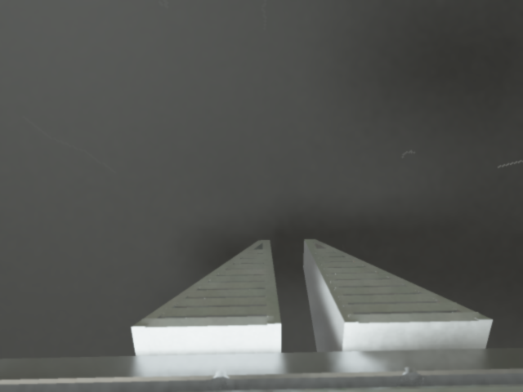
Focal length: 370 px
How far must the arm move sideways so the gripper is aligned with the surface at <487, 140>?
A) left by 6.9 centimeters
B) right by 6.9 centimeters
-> B
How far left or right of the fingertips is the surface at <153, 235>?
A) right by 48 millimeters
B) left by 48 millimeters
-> B
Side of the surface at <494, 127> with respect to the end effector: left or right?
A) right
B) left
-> A
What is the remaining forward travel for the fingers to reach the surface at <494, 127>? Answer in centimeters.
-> 1.0 centimeters.
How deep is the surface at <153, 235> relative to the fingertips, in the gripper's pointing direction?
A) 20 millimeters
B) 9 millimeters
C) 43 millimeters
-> B
